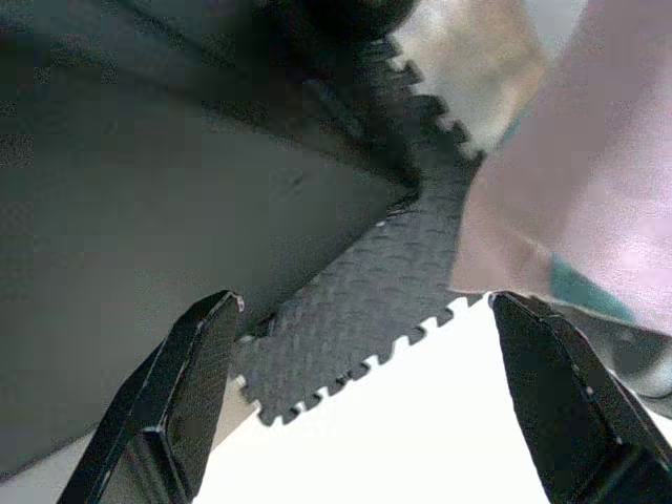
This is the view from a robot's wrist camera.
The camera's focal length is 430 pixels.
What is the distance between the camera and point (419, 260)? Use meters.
0.577

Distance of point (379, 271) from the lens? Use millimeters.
601

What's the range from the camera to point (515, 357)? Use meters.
0.097

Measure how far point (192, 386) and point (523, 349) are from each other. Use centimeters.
6.9

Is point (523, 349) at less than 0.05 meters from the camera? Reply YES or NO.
NO

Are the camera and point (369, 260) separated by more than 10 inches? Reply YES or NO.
YES

